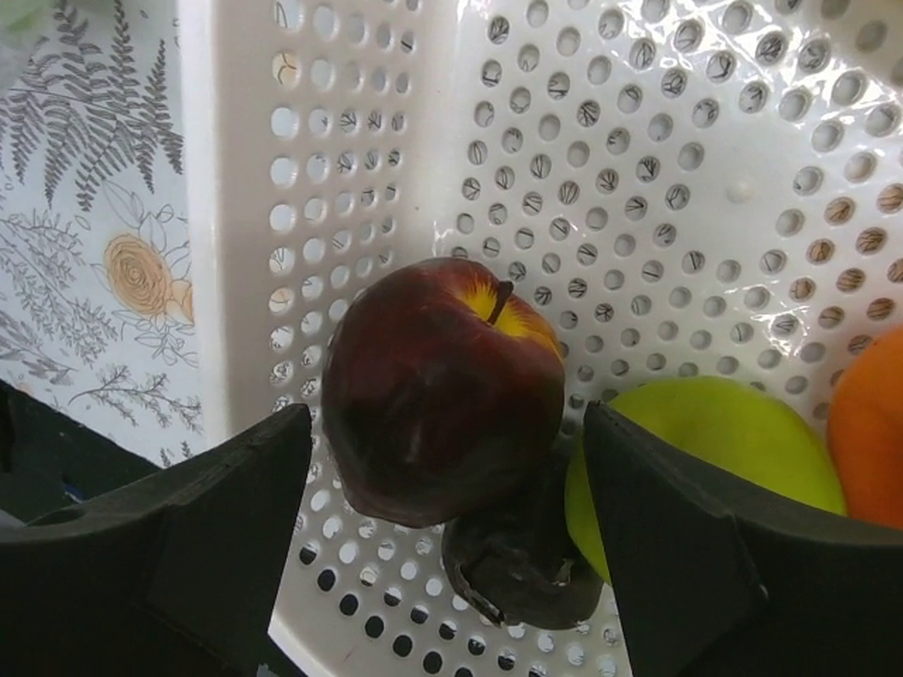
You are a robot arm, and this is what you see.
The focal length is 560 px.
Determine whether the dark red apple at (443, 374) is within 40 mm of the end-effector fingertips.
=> Yes.
